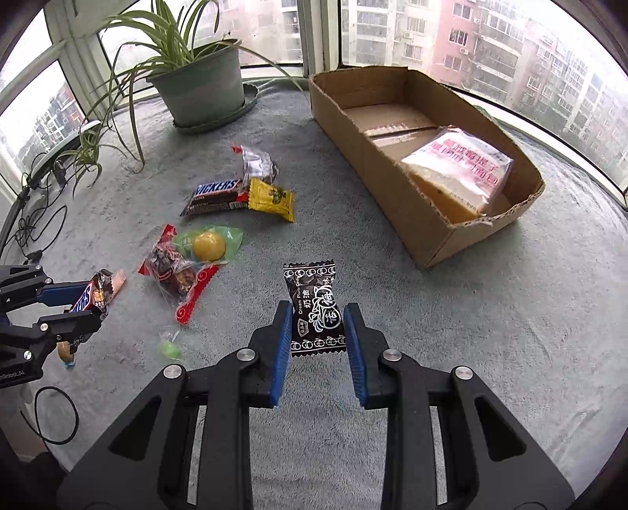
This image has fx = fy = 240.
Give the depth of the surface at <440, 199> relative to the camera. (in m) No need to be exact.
Approx. 0.18 meters.
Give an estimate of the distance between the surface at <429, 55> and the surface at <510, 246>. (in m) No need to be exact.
Approx. 0.34 meters.
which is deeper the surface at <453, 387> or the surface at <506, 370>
The surface at <506, 370>.
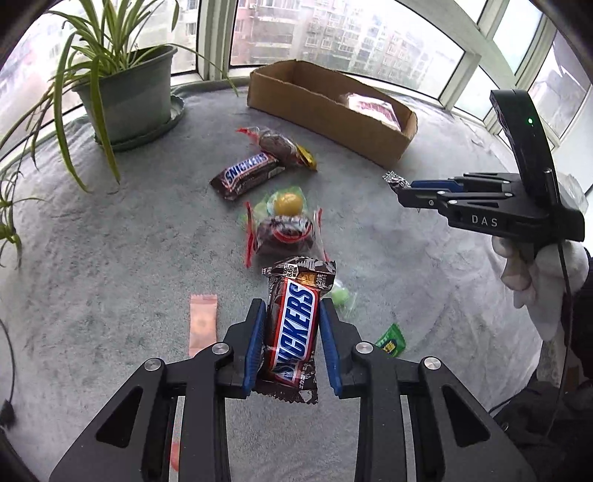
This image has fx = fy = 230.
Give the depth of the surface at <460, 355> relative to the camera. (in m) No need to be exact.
Approx. 0.18 meters.
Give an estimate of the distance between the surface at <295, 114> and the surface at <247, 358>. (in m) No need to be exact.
Approx. 0.32 meters.
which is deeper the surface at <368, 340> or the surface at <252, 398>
The surface at <368, 340>.
